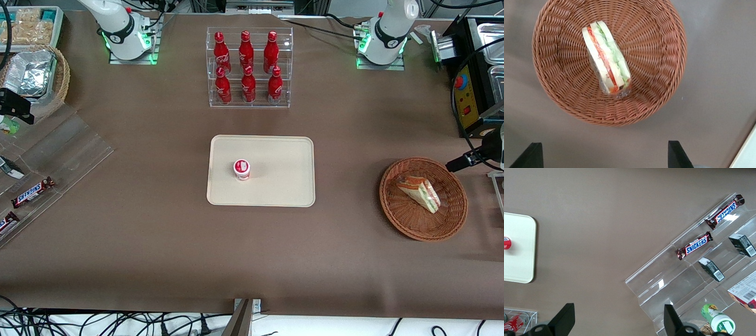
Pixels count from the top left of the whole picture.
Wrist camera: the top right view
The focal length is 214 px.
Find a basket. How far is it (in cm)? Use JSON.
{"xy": [662, 15], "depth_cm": 40.5}
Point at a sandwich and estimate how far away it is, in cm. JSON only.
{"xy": [606, 57], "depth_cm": 36.4}
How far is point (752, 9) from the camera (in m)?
0.435
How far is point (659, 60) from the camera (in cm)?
44.6
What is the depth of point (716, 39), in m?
0.447
